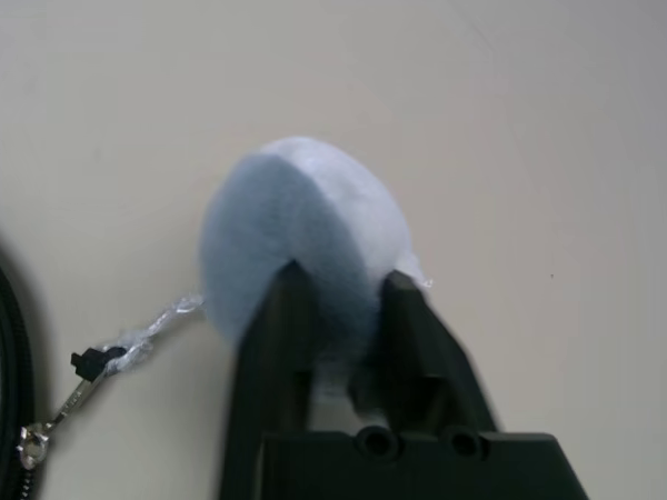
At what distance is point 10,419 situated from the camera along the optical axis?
0.468ft

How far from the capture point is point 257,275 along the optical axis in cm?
13.5

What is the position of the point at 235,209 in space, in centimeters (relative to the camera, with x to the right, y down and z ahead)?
(-3.1, -1.3, 13.9)

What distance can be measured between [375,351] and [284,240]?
1.64 inches

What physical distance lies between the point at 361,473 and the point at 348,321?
0.206 feet

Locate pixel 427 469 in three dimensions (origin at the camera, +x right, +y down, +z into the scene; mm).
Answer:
(14, 32, 63)

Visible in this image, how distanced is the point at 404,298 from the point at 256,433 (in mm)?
52

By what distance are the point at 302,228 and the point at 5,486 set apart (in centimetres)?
13.0

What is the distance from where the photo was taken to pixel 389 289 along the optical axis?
117 mm

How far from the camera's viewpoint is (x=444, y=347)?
0.10m

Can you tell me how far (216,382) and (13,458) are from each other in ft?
0.23

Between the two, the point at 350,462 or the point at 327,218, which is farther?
the point at 327,218

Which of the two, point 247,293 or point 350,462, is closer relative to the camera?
point 350,462

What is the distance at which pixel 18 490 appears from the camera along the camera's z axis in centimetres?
14.2

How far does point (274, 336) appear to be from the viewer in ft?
0.31

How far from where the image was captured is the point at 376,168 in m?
0.21

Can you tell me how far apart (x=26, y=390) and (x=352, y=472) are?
0.454 ft

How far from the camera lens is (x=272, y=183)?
0.13m

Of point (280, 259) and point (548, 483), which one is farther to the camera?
point (280, 259)

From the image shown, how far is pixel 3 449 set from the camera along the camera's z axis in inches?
5.54

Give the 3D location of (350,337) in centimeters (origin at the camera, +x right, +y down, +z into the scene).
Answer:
(0.5, 2.5, 12.4)
